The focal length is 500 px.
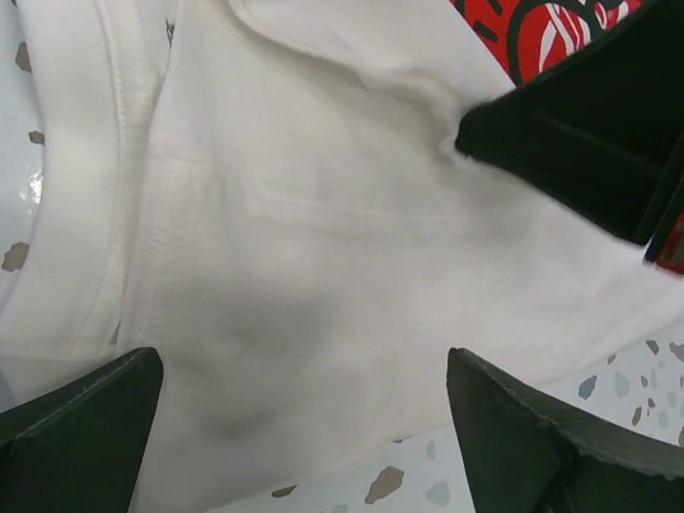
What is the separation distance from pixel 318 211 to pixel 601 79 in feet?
0.326

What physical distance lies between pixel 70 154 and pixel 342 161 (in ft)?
0.306

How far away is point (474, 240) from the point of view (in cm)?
23.1

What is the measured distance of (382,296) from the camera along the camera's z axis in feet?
0.665

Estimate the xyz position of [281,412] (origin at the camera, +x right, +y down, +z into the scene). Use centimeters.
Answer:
(-2.2, 5.6, 17.6)

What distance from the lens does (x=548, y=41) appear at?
0.885 ft

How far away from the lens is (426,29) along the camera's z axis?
0.668 feet

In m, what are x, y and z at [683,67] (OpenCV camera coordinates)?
(0.088, -0.049, 0.131)

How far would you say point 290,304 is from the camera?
17.9 centimetres

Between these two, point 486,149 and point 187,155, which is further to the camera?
point 486,149

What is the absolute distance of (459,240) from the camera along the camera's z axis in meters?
0.226

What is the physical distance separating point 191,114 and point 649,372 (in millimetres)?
322

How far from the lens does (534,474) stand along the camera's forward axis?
88 millimetres

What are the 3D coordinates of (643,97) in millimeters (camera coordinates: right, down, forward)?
(84, -44, 141)

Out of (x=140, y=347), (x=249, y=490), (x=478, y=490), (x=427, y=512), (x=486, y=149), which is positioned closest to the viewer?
(x=478, y=490)

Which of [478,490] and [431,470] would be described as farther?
[431,470]

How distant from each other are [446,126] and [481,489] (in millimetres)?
144

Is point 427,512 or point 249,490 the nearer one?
point 249,490

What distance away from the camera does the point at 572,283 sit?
270mm

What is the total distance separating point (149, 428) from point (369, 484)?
0.100 meters

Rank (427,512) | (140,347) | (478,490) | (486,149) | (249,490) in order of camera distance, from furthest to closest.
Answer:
1. (427,512)
2. (486,149)
3. (249,490)
4. (140,347)
5. (478,490)

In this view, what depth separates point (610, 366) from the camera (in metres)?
0.298

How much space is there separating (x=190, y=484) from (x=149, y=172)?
102 millimetres
